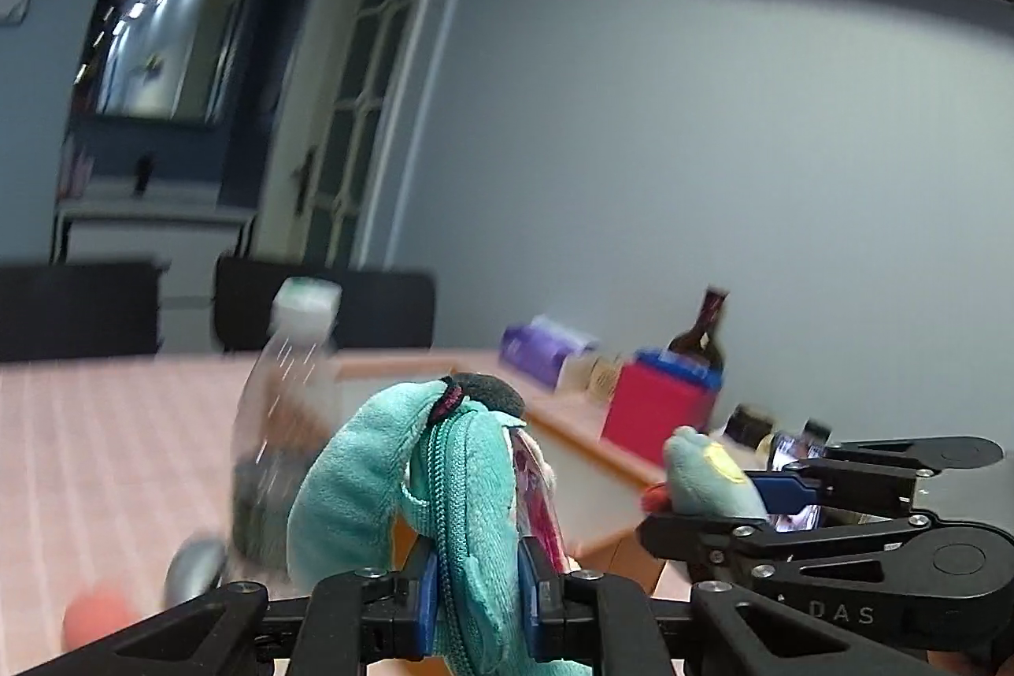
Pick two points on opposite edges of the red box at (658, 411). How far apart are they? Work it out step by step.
Physical size ~ 11.5 cm
Opposite edges: (641, 456), (672, 376)
Apparent size = sqrt((672 - 641)**2 + (456 - 376)**2) = 86 px
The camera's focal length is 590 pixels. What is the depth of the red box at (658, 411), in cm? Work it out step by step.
Depth = focal length * physical size / apparent size = 590 * 11.5 / 86 = 78.9 cm
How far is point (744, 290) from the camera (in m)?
0.81
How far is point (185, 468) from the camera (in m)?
0.49
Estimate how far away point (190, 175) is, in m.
2.18
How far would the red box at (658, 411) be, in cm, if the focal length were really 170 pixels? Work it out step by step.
Depth = focal length * physical size / apparent size = 170 * 11.5 / 86 = 22.7 cm
